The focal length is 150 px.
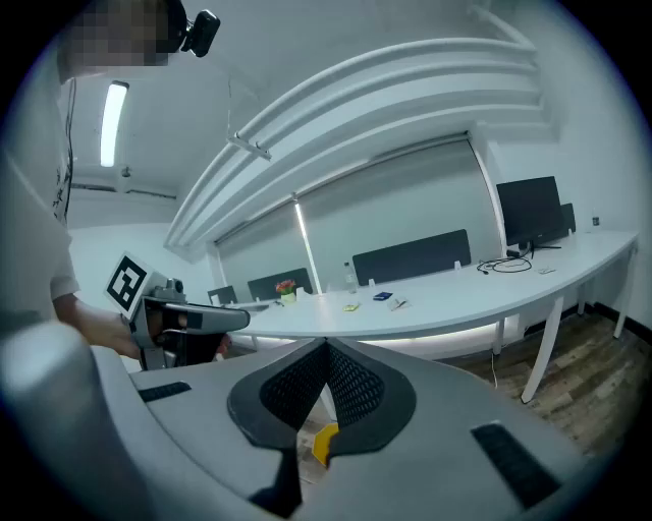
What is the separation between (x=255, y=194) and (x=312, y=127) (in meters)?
0.923

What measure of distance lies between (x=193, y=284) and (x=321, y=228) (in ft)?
9.214

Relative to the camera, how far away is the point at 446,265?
2.829ft

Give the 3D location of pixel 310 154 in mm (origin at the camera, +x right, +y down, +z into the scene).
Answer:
(-149, -979, 1194)

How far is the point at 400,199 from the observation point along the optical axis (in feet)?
3.786

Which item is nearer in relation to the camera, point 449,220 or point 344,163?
point 449,220

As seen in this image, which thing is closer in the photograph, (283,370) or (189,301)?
(283,370)

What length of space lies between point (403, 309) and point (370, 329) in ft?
0.602

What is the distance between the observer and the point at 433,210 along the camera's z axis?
1.058 m

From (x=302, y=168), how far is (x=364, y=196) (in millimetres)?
614

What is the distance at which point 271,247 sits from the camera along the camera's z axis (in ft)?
5.892

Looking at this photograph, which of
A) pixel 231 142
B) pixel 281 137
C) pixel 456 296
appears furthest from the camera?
pixel 281 137

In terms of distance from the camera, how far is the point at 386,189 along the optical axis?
118.9cm

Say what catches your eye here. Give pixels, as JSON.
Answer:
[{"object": "trash can", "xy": [324, 446]}]

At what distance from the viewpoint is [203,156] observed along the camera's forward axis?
5.029ft

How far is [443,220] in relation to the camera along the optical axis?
3.400 ft

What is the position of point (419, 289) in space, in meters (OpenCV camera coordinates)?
(0.496, 0.135, 0.756)

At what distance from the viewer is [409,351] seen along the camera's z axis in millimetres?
1151
